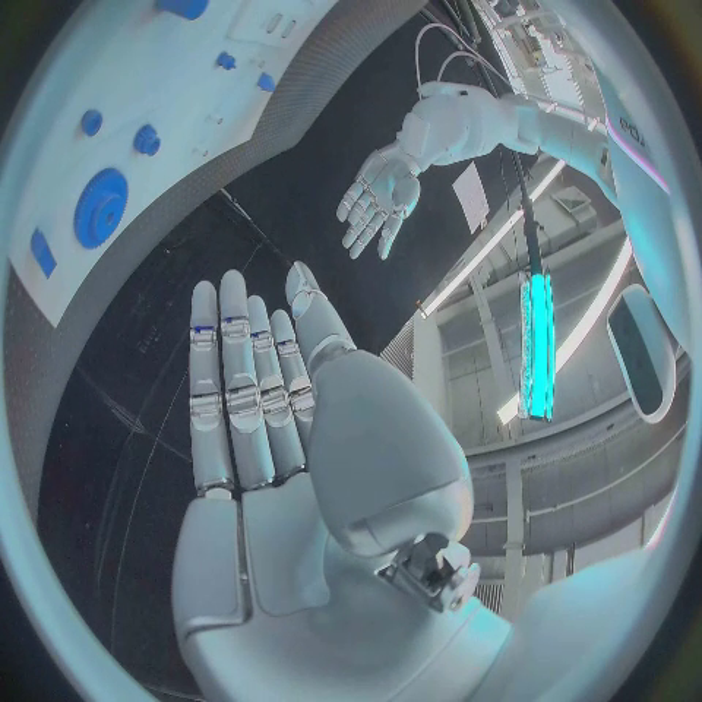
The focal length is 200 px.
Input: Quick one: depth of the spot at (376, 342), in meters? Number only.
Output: 1.433
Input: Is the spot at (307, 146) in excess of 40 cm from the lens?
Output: Yes
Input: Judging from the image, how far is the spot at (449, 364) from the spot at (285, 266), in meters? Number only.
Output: 2.891
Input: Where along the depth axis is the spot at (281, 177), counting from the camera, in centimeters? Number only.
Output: 81.7
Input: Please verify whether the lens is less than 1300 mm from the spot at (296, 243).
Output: Yes
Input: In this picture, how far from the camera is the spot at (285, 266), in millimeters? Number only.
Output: 1020
